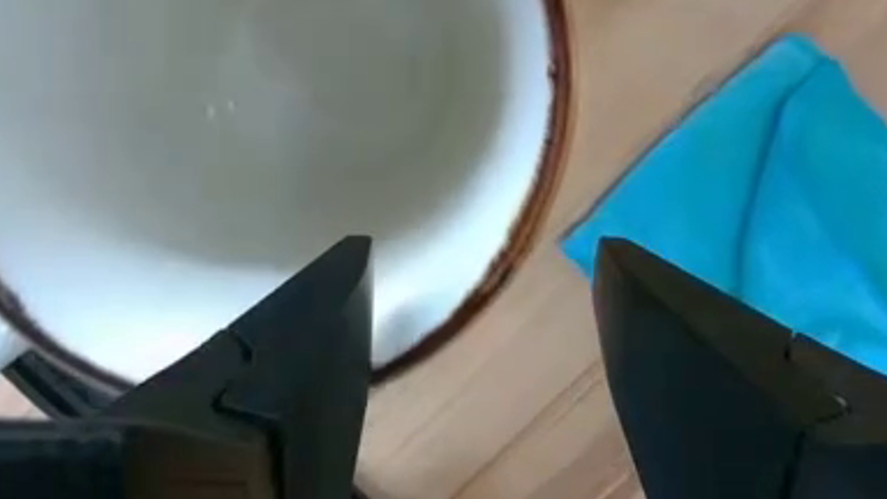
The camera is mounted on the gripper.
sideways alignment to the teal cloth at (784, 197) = right: 166 mm
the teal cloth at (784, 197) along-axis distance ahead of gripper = 243 mm
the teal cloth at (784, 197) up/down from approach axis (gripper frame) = down: 95 mm
